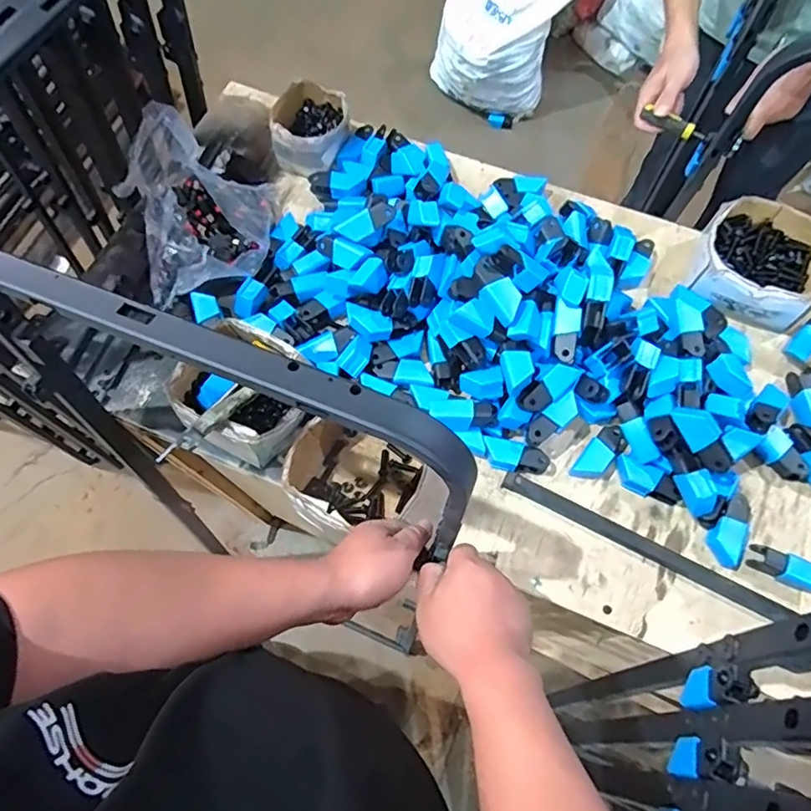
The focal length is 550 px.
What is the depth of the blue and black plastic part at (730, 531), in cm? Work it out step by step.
Edges: (742, 494), (719, 565)
Physical size ≈ 8.8 cm
Size in the image = √((742 − 719)² + (565 − 494)²) = 75 px
Depth = focal length × physical size ÷ size in the image = 550 × 8.8 ÷ 75 = 64.5 cm
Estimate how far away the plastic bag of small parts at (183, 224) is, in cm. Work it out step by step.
Edges: (161, 103), (161, 311)
Physical size ≈ 28.4 cm
Size in the image = 311 − 103 = 208 px
Depth = focal length × physical size ÷ size in the image = 550 × 28.4 ÷ 208 = 75.1 cm
